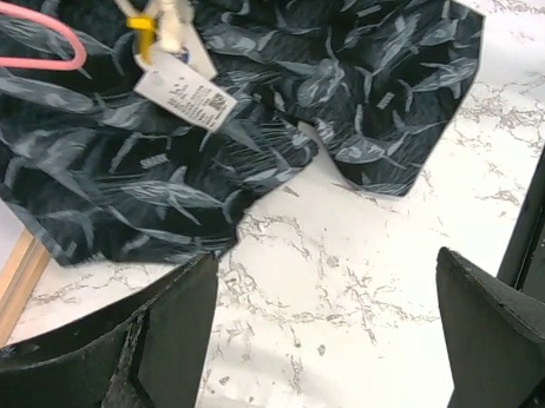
[request] Is the white tag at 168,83 too wide for the fingers, given they open to 3 inches?
A) No
B) Yes
[reply] A
[request] The white tag: which way does the cloth at 328,24 have to move to get there, right or left?
A) left
B) right
[reply] A
